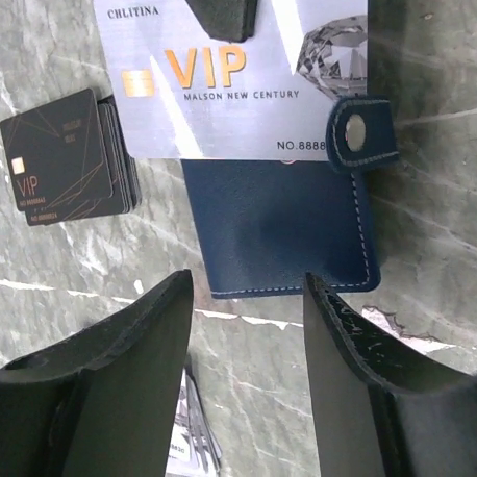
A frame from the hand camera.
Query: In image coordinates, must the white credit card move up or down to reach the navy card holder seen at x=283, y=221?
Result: down
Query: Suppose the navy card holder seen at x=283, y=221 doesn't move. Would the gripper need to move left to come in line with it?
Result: No.
